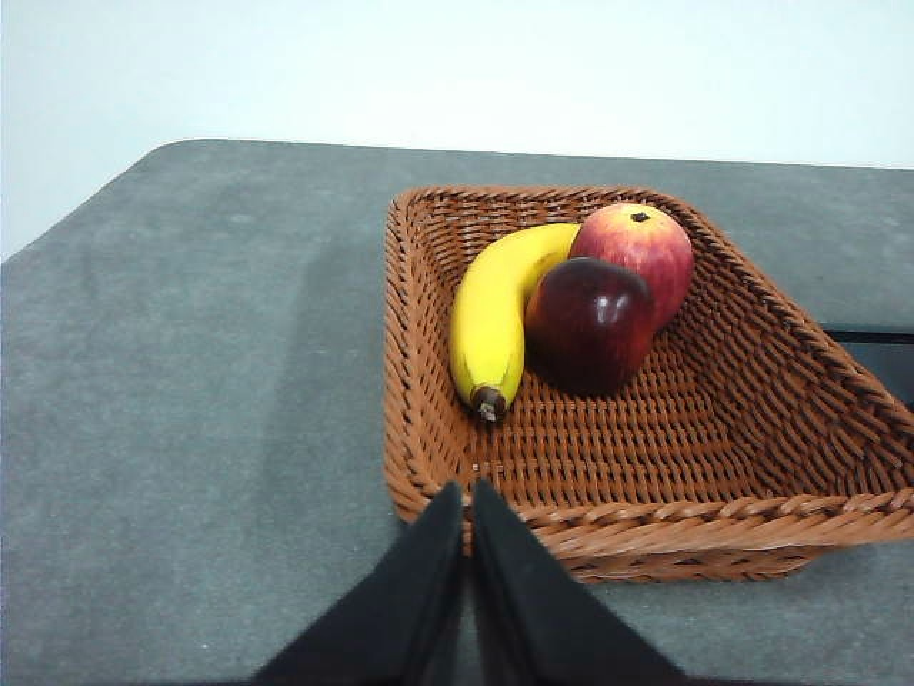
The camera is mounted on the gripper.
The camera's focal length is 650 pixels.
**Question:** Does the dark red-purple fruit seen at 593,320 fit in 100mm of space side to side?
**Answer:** Yes.

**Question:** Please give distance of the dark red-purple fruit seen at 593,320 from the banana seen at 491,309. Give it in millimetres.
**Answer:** 51

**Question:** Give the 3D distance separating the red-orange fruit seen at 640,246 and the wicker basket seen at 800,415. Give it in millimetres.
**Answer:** 114

